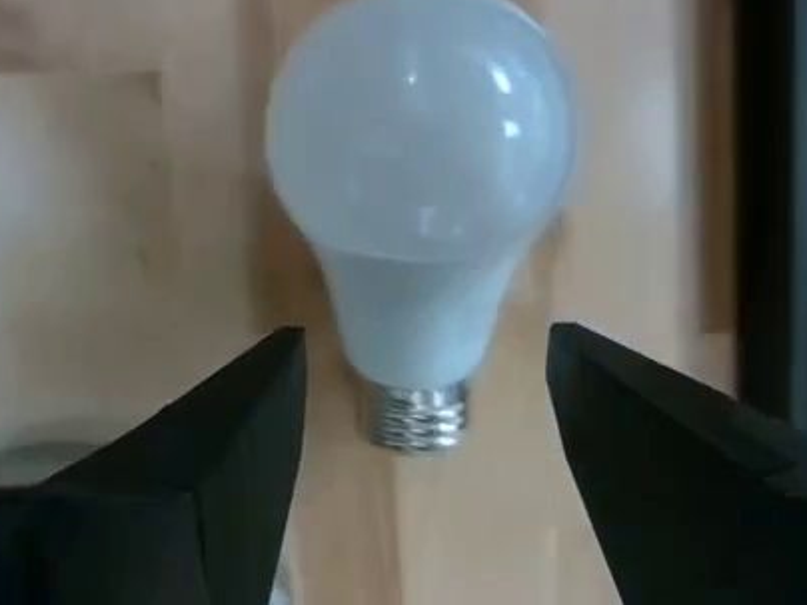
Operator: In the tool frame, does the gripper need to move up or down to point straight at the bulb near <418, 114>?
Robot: up
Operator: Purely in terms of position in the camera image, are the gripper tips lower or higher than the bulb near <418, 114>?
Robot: lower
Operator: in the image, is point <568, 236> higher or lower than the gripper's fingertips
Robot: higher
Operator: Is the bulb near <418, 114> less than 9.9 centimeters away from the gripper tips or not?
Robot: yes
